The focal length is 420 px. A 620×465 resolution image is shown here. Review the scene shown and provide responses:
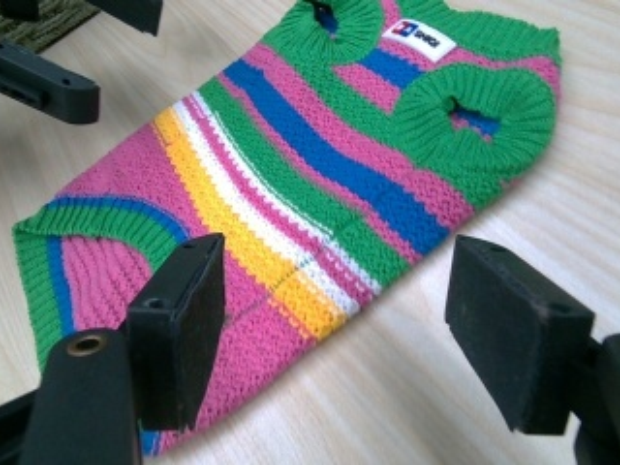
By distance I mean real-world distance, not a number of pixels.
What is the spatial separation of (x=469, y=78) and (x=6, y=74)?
0.639ft

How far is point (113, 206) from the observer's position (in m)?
0.21

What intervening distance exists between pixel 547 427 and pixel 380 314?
0.283 feet

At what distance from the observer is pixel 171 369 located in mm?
68

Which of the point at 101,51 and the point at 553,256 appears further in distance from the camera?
the point at 101,51

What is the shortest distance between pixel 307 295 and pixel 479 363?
8.1 centimetres

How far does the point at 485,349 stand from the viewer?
0.285 feet

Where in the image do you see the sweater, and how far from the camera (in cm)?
(322, 175), 18.8 cm

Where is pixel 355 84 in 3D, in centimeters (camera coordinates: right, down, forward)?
(2.3, -7.4, 21.1)

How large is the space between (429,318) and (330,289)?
0.04 meters

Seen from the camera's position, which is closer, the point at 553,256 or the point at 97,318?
the point at 553,256

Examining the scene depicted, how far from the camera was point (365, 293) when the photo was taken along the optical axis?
0.16 m

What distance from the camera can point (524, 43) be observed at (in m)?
0.19

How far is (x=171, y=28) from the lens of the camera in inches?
11.45

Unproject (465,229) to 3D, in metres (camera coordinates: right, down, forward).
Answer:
(0.061, -0.001, 0.167)

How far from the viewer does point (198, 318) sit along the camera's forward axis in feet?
0.26

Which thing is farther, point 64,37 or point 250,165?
point 64,37

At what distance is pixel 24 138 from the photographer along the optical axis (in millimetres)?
278
